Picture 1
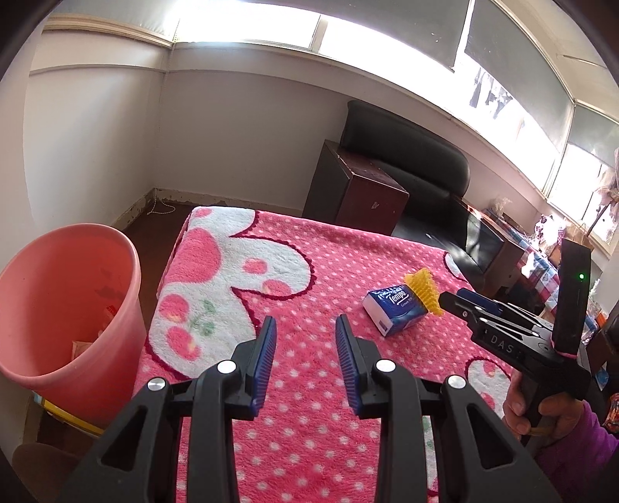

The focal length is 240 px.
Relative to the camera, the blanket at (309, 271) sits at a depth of 31.7 cm.
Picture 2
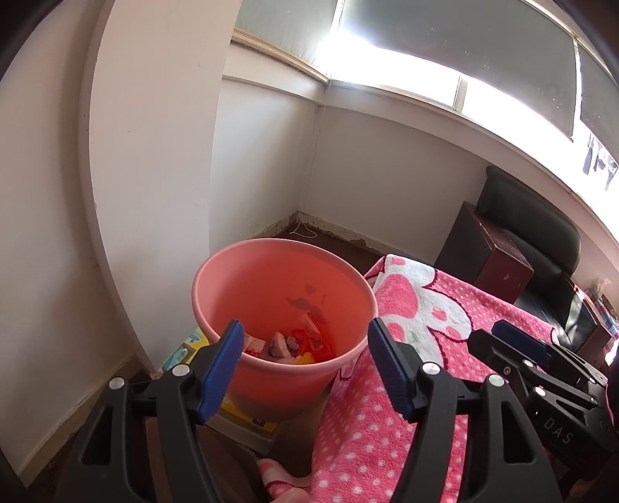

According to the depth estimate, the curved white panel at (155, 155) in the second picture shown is 32.3 cm from the camera.
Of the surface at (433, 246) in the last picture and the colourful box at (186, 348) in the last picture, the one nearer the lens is the colourful box at (186, 348) in the last picture.
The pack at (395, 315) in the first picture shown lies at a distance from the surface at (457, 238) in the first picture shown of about 104.5 cm.
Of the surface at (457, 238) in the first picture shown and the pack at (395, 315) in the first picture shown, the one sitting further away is the surface at (457, 238) in the first picture shown.
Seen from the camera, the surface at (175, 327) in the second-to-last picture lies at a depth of 18.4 cm.
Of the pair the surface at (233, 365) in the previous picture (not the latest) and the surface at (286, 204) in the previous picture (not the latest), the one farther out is the surface at (286, 204) in the previous picture (not the latest).
